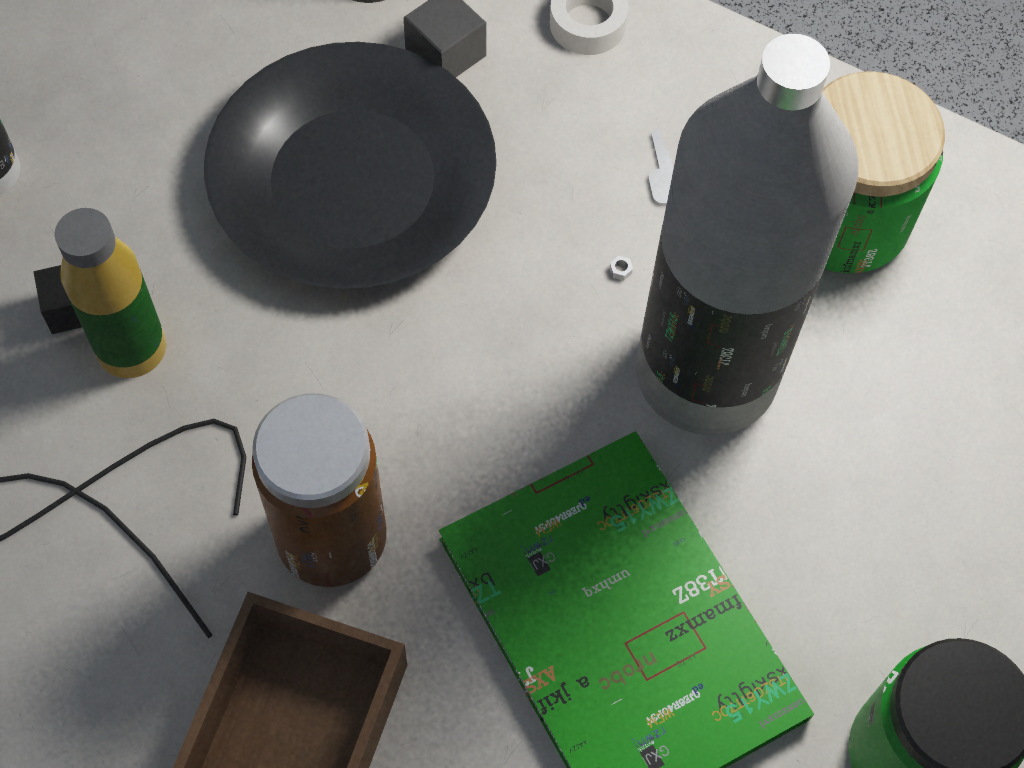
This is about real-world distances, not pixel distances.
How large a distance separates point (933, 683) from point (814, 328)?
276 mm

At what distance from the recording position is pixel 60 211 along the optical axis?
3.453 feet

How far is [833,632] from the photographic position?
3.094 feet

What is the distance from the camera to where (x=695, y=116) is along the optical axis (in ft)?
2.641

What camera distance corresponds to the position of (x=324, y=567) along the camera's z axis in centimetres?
91.2

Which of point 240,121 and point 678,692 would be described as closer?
point 678,692

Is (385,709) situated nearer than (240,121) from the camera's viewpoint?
Yes

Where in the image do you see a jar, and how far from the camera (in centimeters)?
(320, 489), 82.8 centimeters

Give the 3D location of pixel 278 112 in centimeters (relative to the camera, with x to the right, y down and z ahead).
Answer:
(-15.1, -17.6, 107.5)

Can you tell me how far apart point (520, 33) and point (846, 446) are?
0.359 m

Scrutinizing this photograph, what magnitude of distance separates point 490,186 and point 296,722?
13.82 inches

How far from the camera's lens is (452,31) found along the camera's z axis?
3.516 ft

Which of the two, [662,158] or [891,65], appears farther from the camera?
[891,65]

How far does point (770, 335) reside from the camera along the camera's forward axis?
0.882m

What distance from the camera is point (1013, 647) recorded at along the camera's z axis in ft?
3.088

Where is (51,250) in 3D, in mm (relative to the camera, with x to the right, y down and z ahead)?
(-289, -84, 1040)

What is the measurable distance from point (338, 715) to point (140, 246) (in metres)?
0.329

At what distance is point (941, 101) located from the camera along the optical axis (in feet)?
6.298
